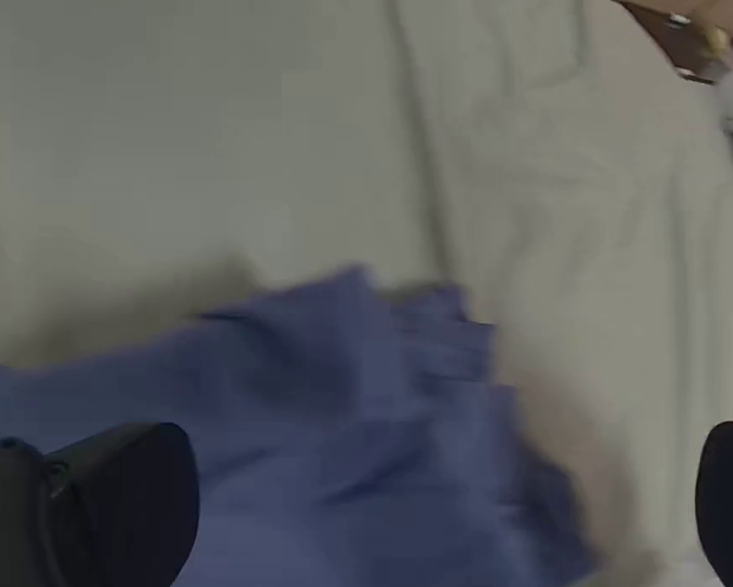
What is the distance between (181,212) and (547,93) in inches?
12.82

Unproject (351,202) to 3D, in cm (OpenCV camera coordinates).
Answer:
(-0.9, -5.2, 27.5)

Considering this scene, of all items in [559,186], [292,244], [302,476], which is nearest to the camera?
[302,476]

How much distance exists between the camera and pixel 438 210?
29.3 centimetres

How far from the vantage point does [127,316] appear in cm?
21.4

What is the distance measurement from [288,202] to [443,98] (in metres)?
0.154

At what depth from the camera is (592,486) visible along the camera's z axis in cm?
25.8

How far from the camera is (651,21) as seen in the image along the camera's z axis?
1.889 ft

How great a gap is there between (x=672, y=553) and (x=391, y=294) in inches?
10.25

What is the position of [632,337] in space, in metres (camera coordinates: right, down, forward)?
(0.188, 0.038, 0.310)

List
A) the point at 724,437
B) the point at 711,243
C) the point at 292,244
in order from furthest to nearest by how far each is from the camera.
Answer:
1. the point at 711,243
2. the point at 292,244
3. the point at 724,437

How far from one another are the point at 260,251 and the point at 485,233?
5.60 inches

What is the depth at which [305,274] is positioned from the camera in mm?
251

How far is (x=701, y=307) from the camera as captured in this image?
0.350 m

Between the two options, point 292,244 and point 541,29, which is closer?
point 292,244

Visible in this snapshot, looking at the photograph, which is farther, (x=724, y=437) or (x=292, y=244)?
(x=292, y=244)

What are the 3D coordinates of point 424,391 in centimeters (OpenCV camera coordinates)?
(2.6, 4.7, 22.4)

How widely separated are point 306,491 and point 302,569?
3.8 cm

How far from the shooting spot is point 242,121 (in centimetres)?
26.9

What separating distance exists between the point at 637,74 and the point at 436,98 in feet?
1.085

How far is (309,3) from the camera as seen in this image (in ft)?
1.059

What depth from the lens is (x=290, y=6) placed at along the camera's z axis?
0.315m

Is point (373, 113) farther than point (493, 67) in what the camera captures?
No
